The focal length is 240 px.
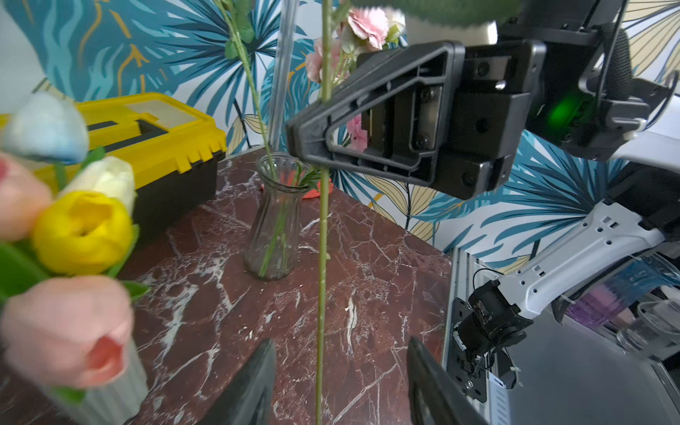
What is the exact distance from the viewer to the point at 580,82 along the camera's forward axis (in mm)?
165

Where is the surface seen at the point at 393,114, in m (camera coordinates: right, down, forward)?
(0.030, -0.051, 0.133)

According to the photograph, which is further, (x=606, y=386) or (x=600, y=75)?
(x=606, y=386)

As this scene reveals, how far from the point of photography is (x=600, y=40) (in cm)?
15.4

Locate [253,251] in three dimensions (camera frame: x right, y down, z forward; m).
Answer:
(-0.157, 0.069, 0.433)

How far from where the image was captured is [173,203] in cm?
45.4

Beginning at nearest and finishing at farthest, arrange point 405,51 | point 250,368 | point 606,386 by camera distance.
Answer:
point 250,368
point 405,51
point 606,386

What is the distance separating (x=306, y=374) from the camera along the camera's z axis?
1.210ft

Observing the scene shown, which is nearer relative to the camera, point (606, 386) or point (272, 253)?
point (272, 253)

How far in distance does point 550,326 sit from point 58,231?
0.89 meters

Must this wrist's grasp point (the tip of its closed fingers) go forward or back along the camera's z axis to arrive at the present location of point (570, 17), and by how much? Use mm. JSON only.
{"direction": "forward", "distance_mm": 44}

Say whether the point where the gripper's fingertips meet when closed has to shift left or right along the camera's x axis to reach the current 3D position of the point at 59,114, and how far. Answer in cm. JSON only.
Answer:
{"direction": "left", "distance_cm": 18.2}

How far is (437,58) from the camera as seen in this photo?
0.11 meters

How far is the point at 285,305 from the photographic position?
17.37 inches

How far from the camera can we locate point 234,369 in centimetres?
34.4

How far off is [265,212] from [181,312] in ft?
0.64

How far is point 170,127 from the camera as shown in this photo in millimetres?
418

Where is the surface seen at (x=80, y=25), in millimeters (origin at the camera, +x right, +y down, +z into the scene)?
(-408, -274, 373)

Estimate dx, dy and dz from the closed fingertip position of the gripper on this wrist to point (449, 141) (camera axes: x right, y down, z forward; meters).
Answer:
(0.060, -0.086, 0.035)

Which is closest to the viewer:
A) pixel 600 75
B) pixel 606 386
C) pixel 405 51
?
pixel 405 51

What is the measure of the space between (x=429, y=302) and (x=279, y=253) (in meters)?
0.37

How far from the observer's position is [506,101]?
0.351 feet

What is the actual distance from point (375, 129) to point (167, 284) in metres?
0.44

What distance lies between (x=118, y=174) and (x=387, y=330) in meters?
0.47

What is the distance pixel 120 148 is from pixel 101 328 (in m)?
0.36

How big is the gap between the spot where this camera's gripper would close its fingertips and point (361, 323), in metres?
0.40

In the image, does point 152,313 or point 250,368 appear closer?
point 250,368
